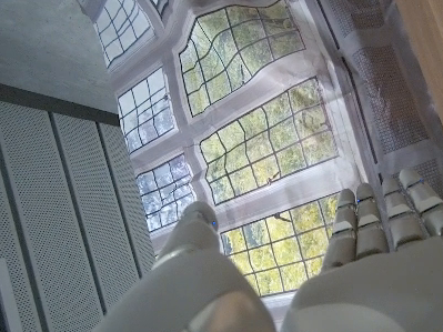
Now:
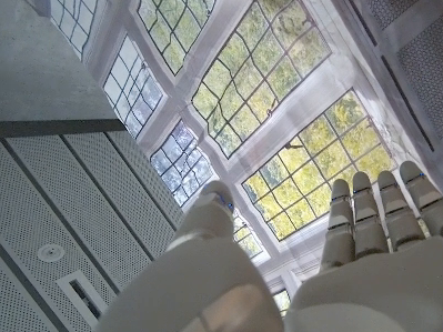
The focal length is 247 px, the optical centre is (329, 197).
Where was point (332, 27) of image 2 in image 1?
[344, 136]
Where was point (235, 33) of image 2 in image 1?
[261, 108]
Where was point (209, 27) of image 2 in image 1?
[239, 93]
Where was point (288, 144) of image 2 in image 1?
[277, 215]
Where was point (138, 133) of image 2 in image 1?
[135, 149]
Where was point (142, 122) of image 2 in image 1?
[144, 142]
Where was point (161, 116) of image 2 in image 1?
[165, 143]
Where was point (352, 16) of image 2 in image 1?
[362, 134]
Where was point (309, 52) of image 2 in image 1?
[319, 148]
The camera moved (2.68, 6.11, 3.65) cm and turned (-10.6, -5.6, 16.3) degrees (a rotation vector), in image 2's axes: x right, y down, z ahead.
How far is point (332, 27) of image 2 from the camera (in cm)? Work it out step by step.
In image 1: (344, 136)
Lens distortion: small, but non-square pixels can throw off triangulation
Depth by eye ≈ 43.5 cm
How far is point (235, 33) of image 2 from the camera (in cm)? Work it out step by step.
In image 1: (261, 108)
Lens distortion: small, but non-square pixels can throw off triangulation
Depth by eye ≈ 49.4 cm
